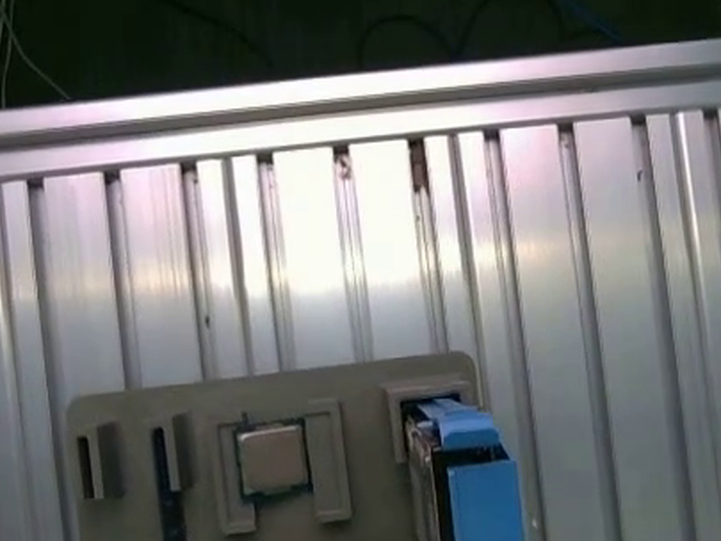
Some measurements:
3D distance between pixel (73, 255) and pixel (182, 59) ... 96.5 cm
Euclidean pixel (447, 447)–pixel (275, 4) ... 119.3 cm
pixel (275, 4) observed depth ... 126.7 cm
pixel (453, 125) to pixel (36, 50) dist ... 111.4 cm
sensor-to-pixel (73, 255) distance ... 37.4 cm
